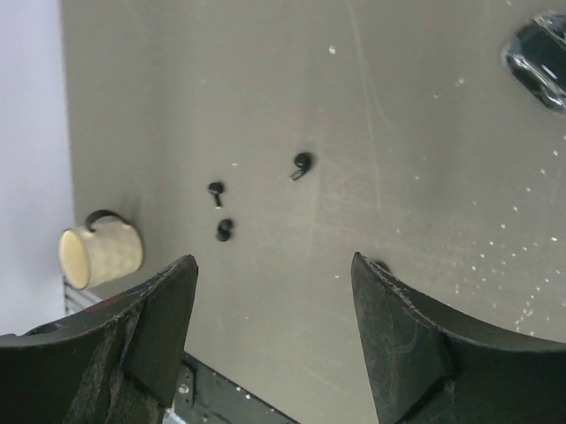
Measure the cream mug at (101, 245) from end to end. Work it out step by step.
True size ≈ 11.9 cm
Edges: (59, 261), (138, 233)
Size in pixels = sqrt((138 - 59)^2 + (261 - 233)^2) = 84 px
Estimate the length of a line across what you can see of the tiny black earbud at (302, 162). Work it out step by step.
True size ≈ 2.7 cm
Edges: (299, 178), (305, 152)
Size in pixels = sqrt((305 - 299)^2 + (178 - 152)^2) = 27 px
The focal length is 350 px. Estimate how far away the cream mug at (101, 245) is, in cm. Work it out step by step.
Distance from the camera = focal length * true size / size in pixels = 350 * 11.9 / 84 = 49.6 cm
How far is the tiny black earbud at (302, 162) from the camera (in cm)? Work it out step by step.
Distance from the camera = focal length * true size / size in pixels = 350 * 2.7 / 27 = 35.0 cm
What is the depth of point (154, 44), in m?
0.446
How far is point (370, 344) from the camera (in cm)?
11.7
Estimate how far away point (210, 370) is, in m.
0.480
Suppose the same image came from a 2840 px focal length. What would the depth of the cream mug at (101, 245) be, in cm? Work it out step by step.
Distance from the camera = focal length * true size / size in pixels = 2840 * 11.9 / 84 = 402.3 cm
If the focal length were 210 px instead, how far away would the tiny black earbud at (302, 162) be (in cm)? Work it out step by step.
Distance from the camera = focal length * true size / size in pixels = 210 * 2.7 / 27 = 21.0 cm
